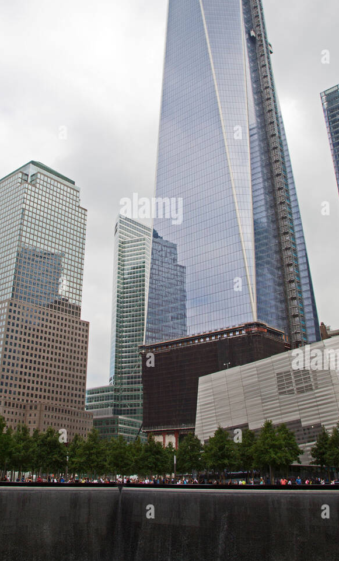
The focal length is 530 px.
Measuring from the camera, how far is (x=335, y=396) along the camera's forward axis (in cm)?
7905

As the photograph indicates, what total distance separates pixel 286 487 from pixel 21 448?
55.4m

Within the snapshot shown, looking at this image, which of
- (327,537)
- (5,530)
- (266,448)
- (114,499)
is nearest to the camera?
(327,537)

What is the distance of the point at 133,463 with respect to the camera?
8076 cm

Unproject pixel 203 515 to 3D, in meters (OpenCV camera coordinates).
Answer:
(2.33, 16.42, 38.89)

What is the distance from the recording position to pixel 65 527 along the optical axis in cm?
4111

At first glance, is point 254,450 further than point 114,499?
Yes

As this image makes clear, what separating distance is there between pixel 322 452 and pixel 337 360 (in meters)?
15.0

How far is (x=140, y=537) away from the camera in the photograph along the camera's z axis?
43161mm

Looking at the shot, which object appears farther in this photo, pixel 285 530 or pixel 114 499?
pixel 114 499

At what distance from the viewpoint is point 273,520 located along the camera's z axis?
113 ft

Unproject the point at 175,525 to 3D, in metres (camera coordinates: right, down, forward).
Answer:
(0.38, 17.93, 40.73)

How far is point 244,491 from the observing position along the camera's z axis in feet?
121

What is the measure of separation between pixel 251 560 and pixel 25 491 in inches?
646

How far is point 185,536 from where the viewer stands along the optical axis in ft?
130

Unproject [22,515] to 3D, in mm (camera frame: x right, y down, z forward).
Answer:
(-10419, 16575, 38762)

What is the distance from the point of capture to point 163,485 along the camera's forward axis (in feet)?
156

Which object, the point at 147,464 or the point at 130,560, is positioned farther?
the point at 147,464

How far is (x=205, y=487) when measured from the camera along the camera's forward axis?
41940 mm

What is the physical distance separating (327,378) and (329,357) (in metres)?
3.08

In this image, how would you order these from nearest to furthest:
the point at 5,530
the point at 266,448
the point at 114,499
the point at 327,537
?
the point at 327,537, the point at 5,530, the point at 114,499, the point at 266,448

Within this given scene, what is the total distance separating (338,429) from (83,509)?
4223 centimetres

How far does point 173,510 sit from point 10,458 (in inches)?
1859
